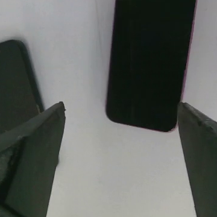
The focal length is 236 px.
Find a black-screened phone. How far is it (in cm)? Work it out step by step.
Position in the image: (152, 46)
Edge pixels: (111, 39), (188, 49)
Size in pixels = √((188 − 111)² + (49 − 39)²) = 78 px
Physical size ≈ 7.0 cm
Depth = focal length × physical size / size in pixels = 236 × 7.0 / 78 = 21.2 cm
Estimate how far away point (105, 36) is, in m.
0.222
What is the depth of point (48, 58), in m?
0.239
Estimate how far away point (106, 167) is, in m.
0.245
